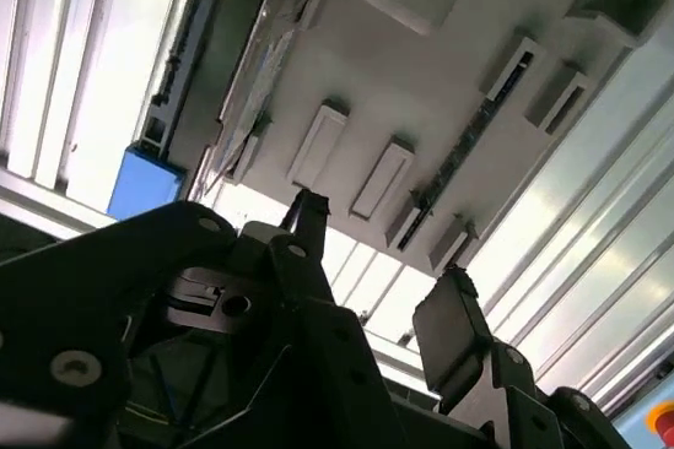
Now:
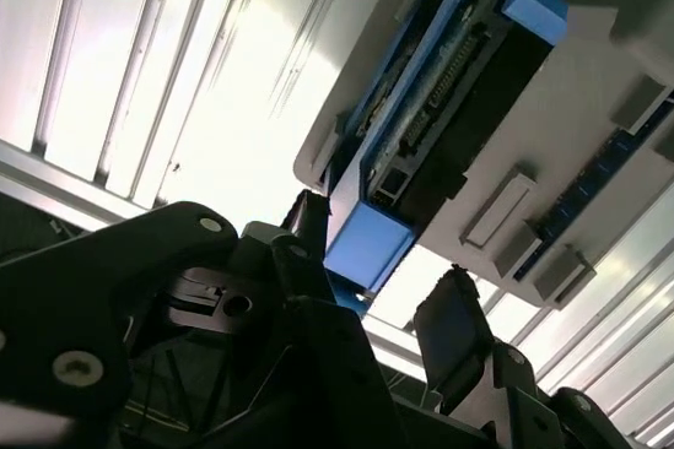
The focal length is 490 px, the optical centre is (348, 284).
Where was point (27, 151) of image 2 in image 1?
out of view
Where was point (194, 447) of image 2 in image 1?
on the gripper
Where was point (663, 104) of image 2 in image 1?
[516, 69]
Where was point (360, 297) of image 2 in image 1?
hidden
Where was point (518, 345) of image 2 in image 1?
hidden
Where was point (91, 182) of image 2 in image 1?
out of view
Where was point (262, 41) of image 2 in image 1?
[135, 21]
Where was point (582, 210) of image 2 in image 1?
[453, 177]
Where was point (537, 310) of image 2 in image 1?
hidden
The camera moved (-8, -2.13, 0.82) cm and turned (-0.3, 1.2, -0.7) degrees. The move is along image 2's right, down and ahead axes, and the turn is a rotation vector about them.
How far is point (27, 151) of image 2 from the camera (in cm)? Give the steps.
In image 1: out of view, so can't triangulate
Estimated depth ≈ 30.4 cm
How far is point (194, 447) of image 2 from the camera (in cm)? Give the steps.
In image 1: it moves with the camera, so can't triangulate
Estimated depth ≈ 6.7 cm
